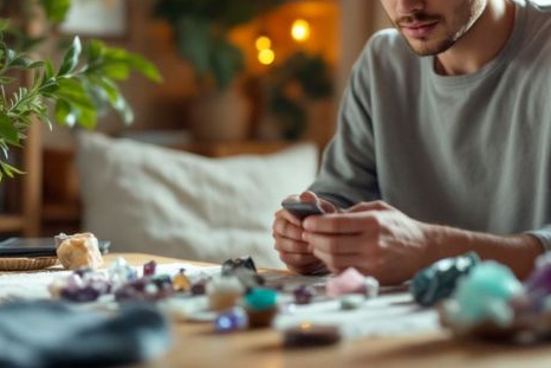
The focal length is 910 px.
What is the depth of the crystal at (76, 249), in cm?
133.4
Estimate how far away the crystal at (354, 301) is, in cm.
92.1
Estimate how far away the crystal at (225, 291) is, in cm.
91.0
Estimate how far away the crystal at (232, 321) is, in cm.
82.9
